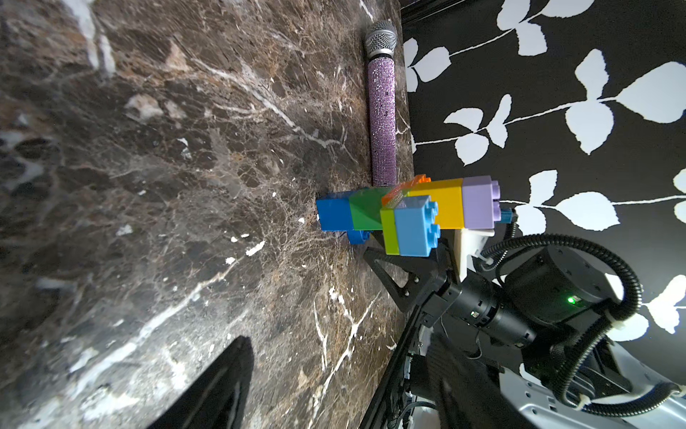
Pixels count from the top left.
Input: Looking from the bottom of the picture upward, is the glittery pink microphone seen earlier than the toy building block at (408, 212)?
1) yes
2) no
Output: 2)
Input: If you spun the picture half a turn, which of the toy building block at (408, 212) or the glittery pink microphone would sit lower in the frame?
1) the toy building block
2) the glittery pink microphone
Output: 2)
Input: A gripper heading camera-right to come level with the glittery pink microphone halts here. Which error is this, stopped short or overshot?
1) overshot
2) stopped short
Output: 2)
